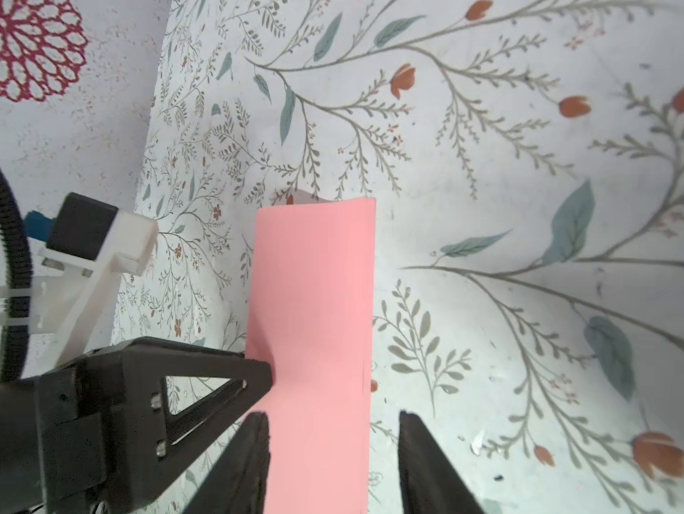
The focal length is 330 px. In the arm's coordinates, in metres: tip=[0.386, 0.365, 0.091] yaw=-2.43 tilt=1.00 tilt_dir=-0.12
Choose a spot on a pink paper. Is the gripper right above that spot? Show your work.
Pink paper: pixel (311, 296)
Where the gripper would land: (446, 393)
Error right in the image ≈ -0.078 m
Error up in the image ≈ 0.041 m
Image right, in the arm's axes = (cos(yaw), sin(yaw)) = (cos(-2.43), sin(-2.43)) = (-0.757, -0.653)
Image up, in the arm's axes = (-sin(yaw), cos(yaw)) = (0.653, -0.757)
Move = error right * image right + error up * image up = -0.078 * (-0.757, -0.653) + 0.041 * (0.653, -0.757) = (0.086, 0.020) m
Goal = tip + move = (0.386, 0.365) + (0.086, 0.020) = (0.472, 0.385) m
Distance to move = sqrt(0.086^2 + 0.020^2) = 0.088 m
Lined up (within 0.02 m)? 0.088 >= 0.02, so no
